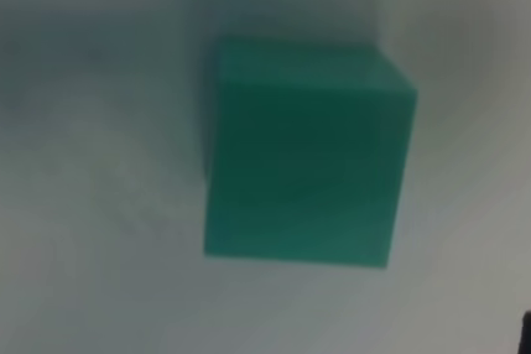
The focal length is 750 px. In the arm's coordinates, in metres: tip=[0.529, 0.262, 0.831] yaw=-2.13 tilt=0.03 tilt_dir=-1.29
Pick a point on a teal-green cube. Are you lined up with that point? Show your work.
Teal-green cube: at (313, 123)
Going straight down, the gripper lands at: (218, 238)
Offset right in the picture ≈ 0.019 m
Offset up in the picture ≈ 0.024 m
Picture right, in the arm's axes = (cos(yaw), sin(yaw)) = (cos(-2.13), sin(-2.13)) = (-0.531, -0.848)
Picture up, in the arm's axes = (-sin(yaw), cos(yaw)) = (0.848, -0.531)
Move = offset right * picture right + offset up * picture up = 0.019 * (-0.531, -0.848) + 0.024 * (0.848, -0.531) = (0.010, -0.029) m
Target = tip + move = (0.529, 0.262) + (0.010, -0.029) = (0.539, 0.233) m
Distance to move = sqrt(0.010^2 + (-0.029)^2) = 0.031 m
Lined up (within 0.02 m)? 0.031 >= 0.02, so no
